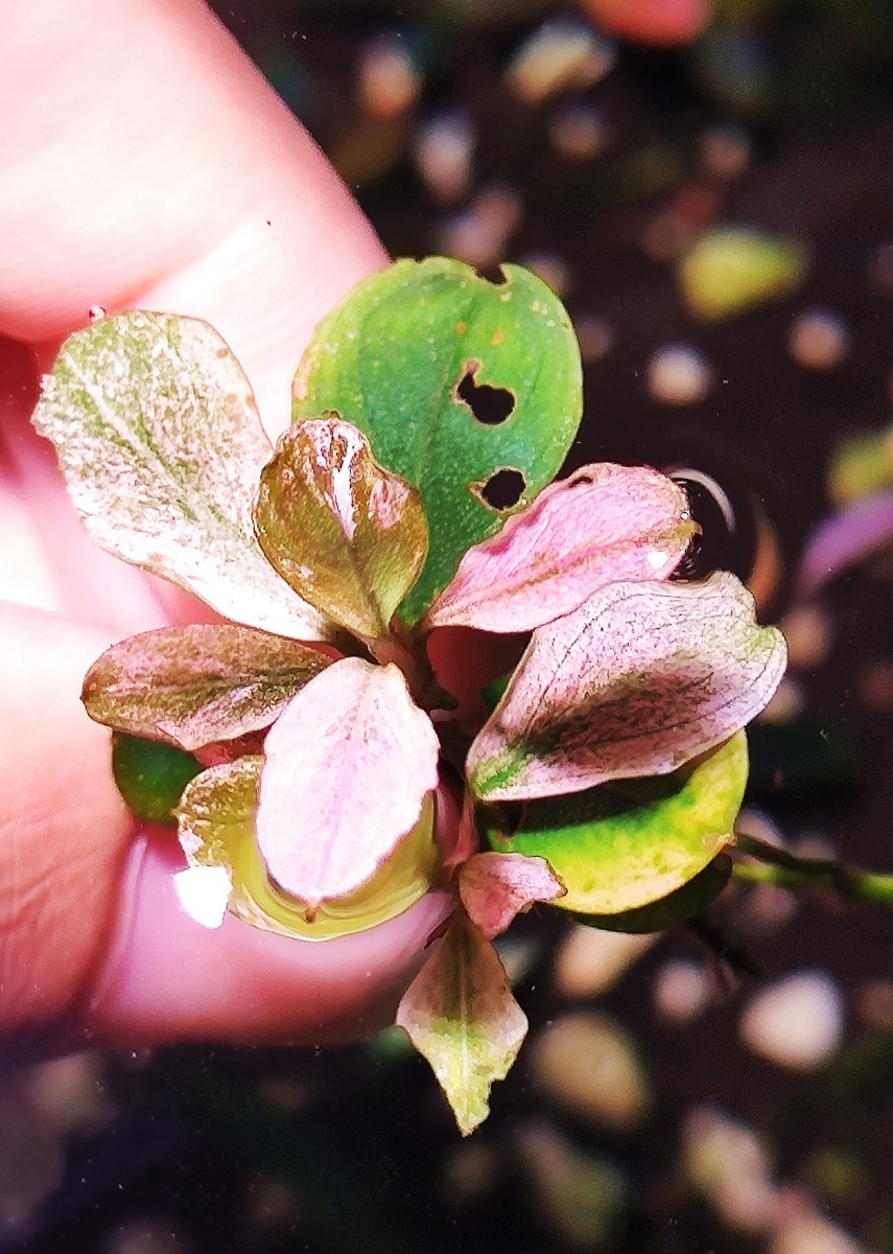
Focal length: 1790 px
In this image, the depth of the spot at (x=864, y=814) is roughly one hundred thirty-three millimetres.
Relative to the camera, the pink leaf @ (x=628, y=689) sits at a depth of ninety-four millimetres.
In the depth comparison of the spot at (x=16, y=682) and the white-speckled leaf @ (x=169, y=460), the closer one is the white-speckled leaf @ (x=169, y=460).
